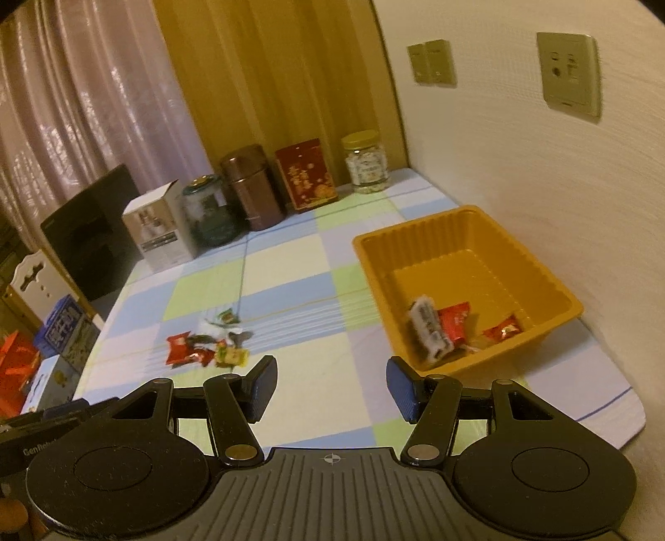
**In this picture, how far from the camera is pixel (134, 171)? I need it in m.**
1.403

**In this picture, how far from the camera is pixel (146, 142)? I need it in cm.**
130.5

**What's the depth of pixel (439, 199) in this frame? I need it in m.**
0.628

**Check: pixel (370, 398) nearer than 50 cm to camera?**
Yes

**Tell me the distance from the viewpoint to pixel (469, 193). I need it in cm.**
53.7

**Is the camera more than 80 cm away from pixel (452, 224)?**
No

